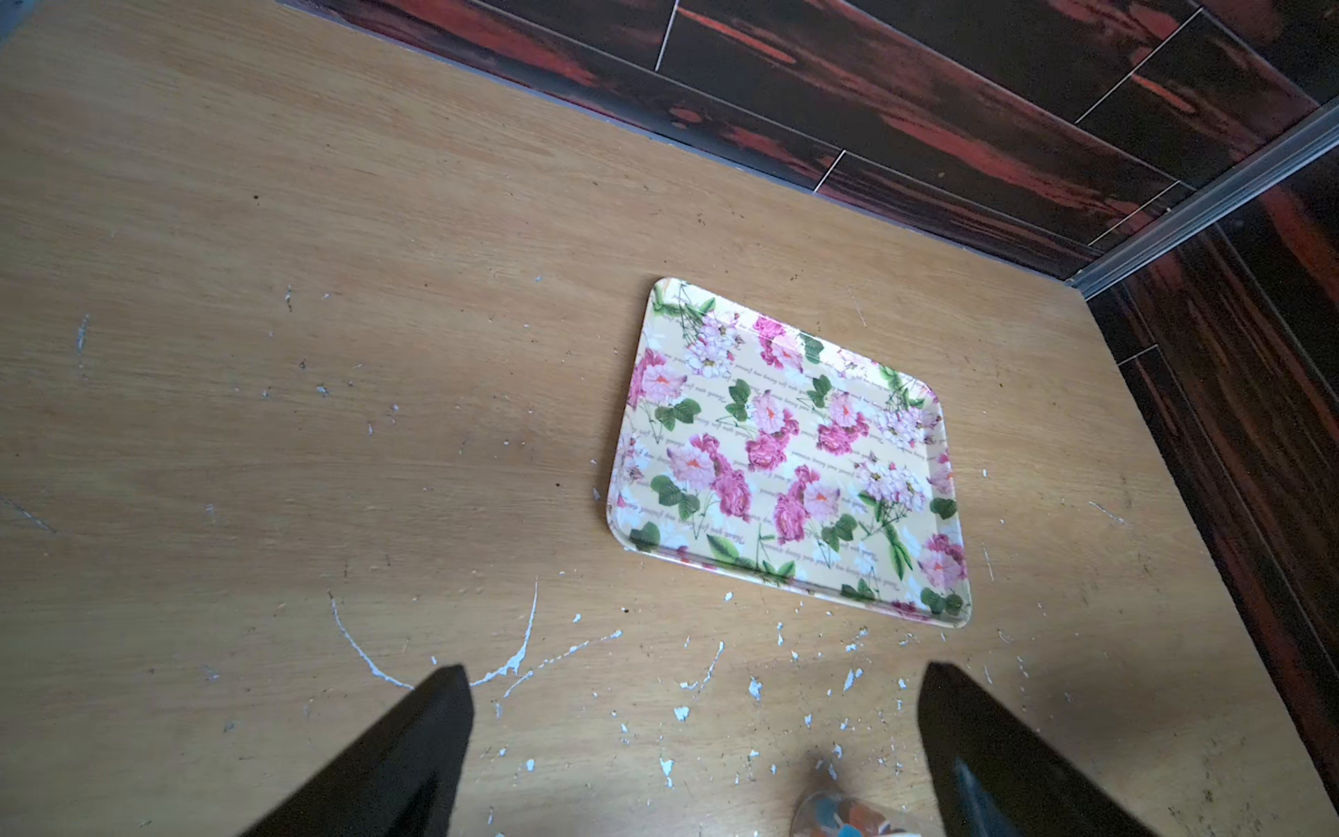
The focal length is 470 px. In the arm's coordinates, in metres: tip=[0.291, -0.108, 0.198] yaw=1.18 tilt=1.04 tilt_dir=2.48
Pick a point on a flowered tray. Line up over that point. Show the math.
Flowered tray: pixel (789, 450)
Going straight down, the gripper lands at: (543, 699)
Offset right in the picture ~ 0.165 m
Offset up in the picture ~ 0.160 m
Picture right, in the arm's axes = (cos(yaw), sin(yaw)) = (cos(1.18), sin(1.18)) = (0.381, 0.925)
Picture up, in the arm's axes = (-sin(yaw), cos(yaw)) = (-0.925, 0.381)
Move = offset right * picture right + offset up * picture up = 0.165 * (0.381, 0.925) + 0.160 * (-0.925, 0.381) = (-0.085, 0.214) m
Target = tip + move = (0.291, -0.108) + (-0.085, 0.214) = (0.206, 0.106) m
Distance to move = sqrt((-0.085)**2 + 0.214**2) = 0.230 m
Lined up before moving (within 0.02 m)? 0.230 >= 0.02, so no
